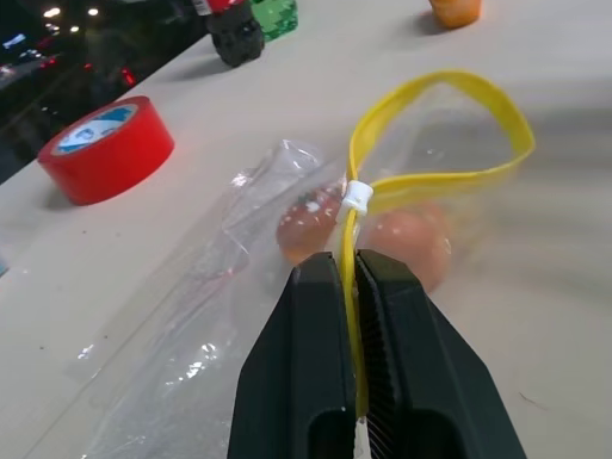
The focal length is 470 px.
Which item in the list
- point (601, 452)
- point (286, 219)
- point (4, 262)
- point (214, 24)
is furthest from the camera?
point (214, 24)

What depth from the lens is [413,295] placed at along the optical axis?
7.5 centimetres

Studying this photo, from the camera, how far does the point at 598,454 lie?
123mm

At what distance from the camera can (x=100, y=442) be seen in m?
0.186

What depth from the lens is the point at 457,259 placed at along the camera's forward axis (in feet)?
0.631

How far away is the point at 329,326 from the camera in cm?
6.9

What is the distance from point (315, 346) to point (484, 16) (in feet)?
1.329

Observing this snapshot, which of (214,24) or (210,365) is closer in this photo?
(210,365)

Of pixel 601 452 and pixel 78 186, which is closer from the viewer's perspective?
pixel 601 452

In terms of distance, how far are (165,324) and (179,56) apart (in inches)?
22.70

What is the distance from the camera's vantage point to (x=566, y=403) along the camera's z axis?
136 millimetres

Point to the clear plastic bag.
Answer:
(274, 285)

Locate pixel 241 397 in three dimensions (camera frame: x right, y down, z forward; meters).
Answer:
(-0.009, 0.023, 0.064)

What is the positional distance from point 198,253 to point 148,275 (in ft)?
0.109

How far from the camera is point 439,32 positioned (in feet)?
1.304

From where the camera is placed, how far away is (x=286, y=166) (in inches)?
11.69

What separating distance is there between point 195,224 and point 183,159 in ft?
0.408

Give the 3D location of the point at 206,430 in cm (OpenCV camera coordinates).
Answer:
(-3.6, 7.4, 17.0)
